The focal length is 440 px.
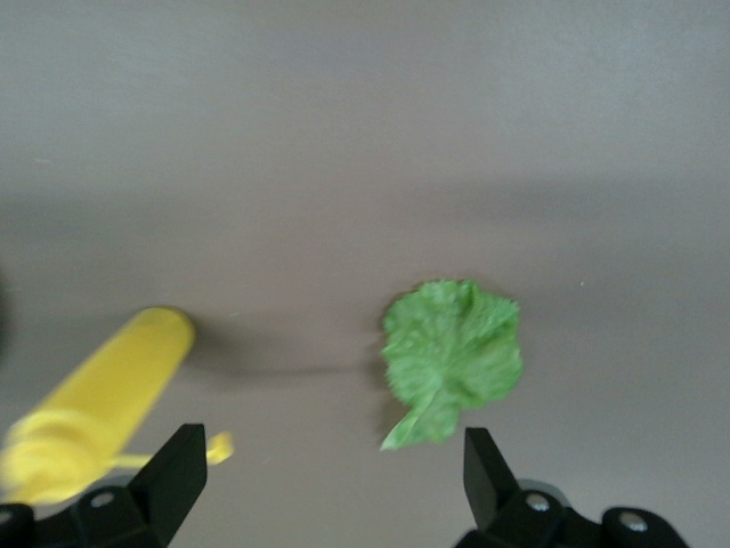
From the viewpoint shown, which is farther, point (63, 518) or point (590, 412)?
point (590, 412)

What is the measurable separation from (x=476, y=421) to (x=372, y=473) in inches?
4.27

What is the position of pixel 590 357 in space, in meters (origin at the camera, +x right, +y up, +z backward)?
(0.195, -0.072, -0.385)

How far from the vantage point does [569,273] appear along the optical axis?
1.170 ft

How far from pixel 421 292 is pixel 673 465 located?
1.081 ft

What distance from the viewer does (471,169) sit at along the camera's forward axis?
32.3 centimetres

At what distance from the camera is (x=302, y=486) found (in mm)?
413

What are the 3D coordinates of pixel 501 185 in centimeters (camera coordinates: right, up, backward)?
(9.9, 6.7, -32.8)

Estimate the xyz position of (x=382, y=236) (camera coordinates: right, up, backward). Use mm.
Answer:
(11, 29, -335)

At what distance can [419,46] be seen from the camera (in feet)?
0.960

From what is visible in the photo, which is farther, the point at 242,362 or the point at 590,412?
the point at 590,412

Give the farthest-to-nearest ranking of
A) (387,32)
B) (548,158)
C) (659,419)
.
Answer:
(659,419) → (548,158) → (387,32)

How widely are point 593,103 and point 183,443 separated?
331mm

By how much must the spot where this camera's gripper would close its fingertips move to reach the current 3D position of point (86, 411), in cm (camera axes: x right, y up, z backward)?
(-13.2, -0.9, -5.7)

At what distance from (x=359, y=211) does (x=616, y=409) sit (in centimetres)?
30.3

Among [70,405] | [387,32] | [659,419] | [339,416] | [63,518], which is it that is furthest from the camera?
[659,419]

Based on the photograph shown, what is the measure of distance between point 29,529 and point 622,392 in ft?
1.425

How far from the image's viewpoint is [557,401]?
399 millimetres

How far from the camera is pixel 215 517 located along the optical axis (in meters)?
0.418

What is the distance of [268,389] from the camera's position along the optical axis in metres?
0.374

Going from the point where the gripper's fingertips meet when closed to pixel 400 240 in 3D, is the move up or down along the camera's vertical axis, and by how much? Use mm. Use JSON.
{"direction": "up", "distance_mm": 87}

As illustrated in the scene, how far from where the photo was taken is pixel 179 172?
0.309 m

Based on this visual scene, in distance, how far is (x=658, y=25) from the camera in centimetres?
29.9

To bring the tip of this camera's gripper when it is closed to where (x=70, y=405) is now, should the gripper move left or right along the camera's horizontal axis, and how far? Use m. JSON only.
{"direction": "left", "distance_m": 0.139}

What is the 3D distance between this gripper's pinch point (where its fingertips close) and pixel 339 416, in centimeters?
23.3

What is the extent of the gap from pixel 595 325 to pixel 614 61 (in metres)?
0.206
